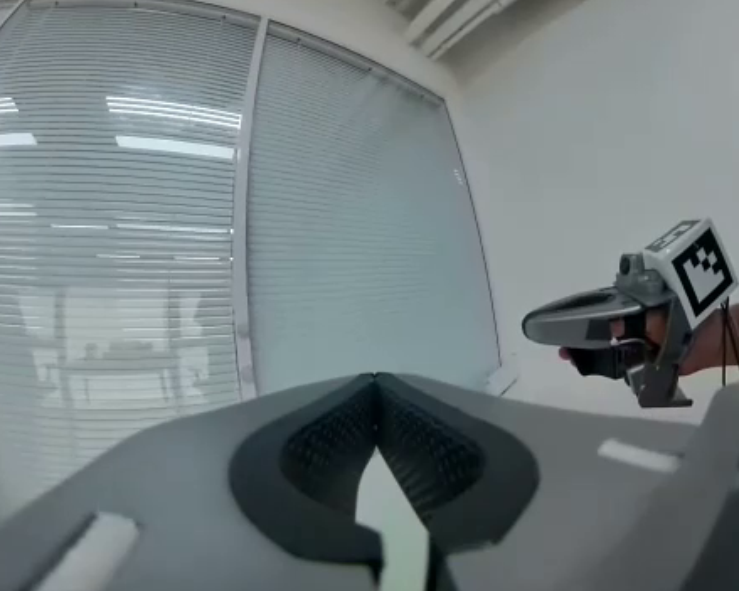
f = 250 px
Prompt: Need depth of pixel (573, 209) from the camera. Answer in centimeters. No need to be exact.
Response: Approximately 91 cm.

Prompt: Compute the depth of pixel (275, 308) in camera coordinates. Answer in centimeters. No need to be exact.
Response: Roughly 64 cm.

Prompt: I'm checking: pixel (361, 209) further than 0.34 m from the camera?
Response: yes

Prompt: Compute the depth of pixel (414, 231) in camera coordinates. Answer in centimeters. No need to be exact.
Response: That's 92 cm.

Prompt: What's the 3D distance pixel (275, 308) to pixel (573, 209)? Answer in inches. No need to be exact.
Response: Looks like 50 in.

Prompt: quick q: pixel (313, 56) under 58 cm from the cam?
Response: no

